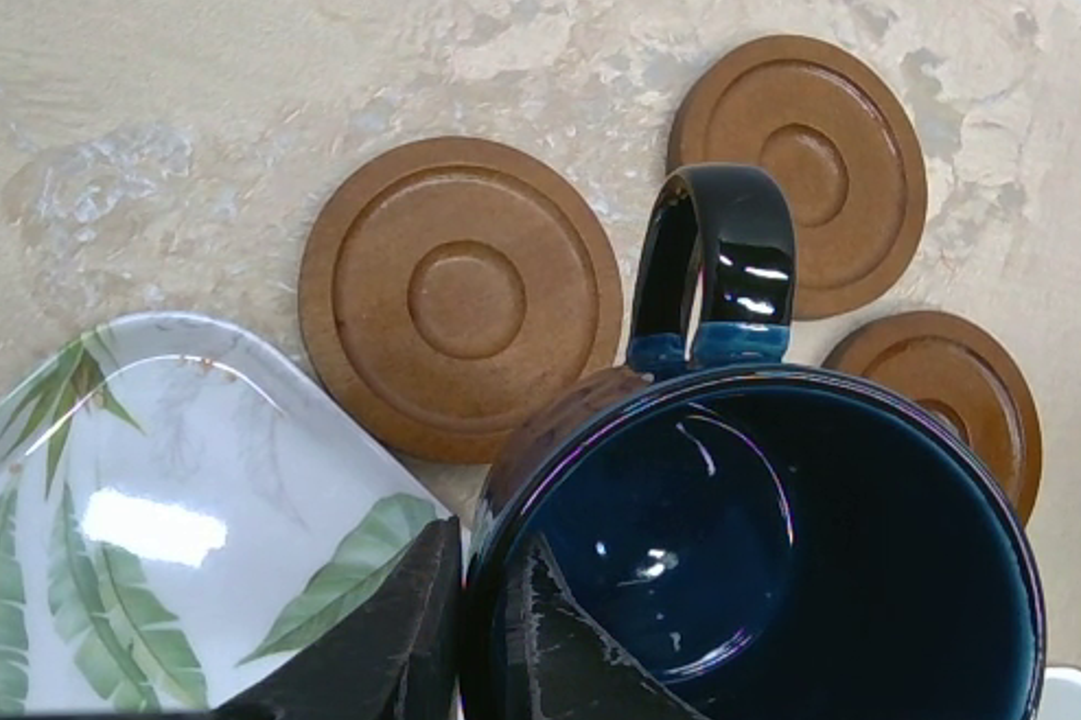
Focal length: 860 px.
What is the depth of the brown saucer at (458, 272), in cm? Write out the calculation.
True size ~ 10.8 cm
Edge pixels: (329, 391), (574, 192)
Size in pixels = sqrt((574 - 329)**2 + (391 - 192)**2) = 316 px
Distance from the camera = focal length * true size / size in pixels = 860 * 10.8 / 316 = 29.4 cm
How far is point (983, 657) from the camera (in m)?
0.138
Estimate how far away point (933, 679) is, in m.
0.146
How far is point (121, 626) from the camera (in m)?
0.251
